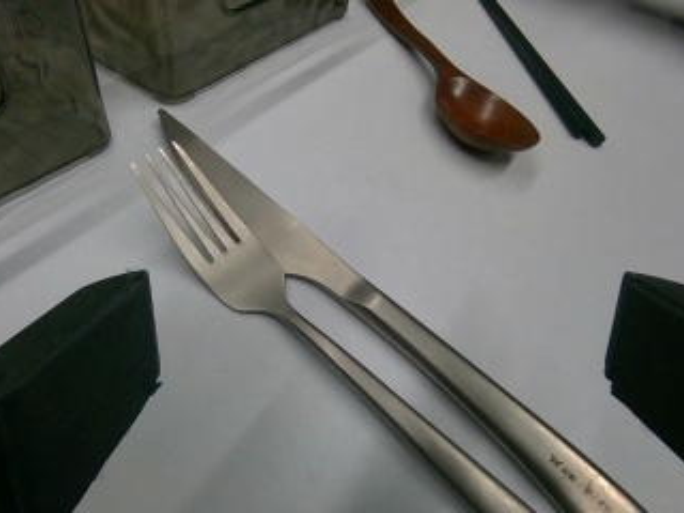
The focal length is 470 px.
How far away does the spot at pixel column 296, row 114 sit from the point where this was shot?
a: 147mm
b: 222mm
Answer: b
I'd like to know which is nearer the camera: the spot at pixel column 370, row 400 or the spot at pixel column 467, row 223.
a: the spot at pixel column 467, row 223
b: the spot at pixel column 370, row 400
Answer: b
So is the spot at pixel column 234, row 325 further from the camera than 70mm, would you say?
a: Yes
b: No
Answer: a
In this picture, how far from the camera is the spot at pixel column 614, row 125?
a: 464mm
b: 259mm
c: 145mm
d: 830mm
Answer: b
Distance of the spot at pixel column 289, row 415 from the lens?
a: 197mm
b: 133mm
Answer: b
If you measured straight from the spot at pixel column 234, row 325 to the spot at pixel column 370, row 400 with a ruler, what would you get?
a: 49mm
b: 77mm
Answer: a
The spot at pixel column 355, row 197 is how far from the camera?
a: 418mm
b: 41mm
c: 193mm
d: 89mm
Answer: c
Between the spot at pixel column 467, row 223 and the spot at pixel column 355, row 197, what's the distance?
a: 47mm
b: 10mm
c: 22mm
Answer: a
